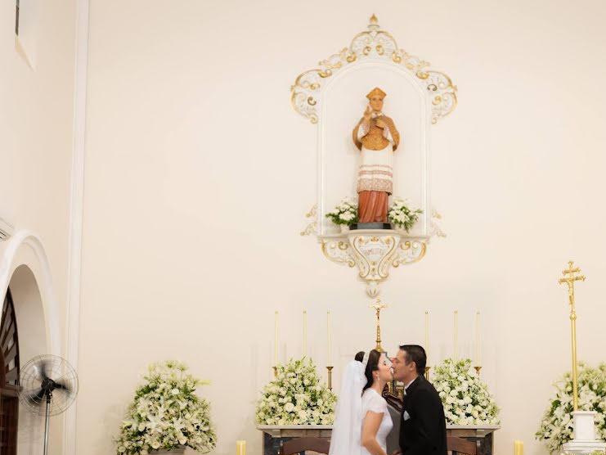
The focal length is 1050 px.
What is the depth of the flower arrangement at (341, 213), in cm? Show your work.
Edge pixels: (325, 214), (357, 214)
Actual span ≈ 32.6 cm
Span in the image = 357 − 325 = 32 px
Distance = focal length × actual span ÷ span in the image = 1050 × 32.6 ÷ 32 = 1069.7 cm
